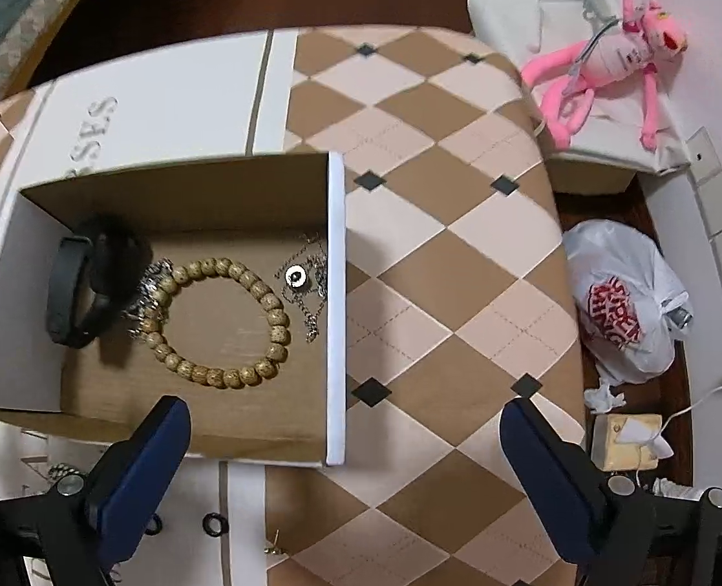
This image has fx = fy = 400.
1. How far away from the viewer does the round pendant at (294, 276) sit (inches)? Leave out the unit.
8.2
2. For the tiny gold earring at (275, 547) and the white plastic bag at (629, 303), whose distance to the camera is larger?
white plastic bag
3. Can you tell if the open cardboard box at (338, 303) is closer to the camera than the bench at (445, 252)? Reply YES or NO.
YES
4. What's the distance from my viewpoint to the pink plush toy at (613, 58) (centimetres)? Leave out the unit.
50.1
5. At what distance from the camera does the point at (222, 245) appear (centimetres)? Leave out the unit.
21.4
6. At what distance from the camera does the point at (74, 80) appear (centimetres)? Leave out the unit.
26.1
